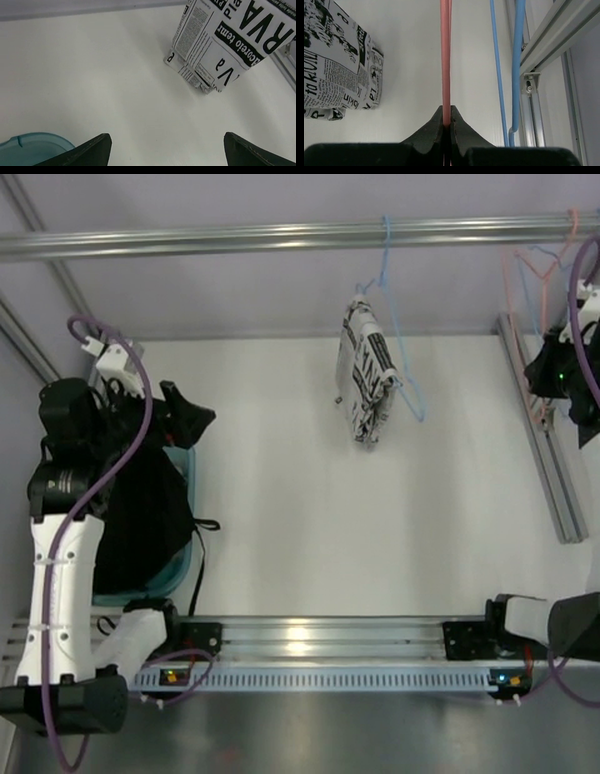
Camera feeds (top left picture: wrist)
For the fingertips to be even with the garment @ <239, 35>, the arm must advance 29 centimetres.
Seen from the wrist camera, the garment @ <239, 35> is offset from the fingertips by 14 centimetres to the right.
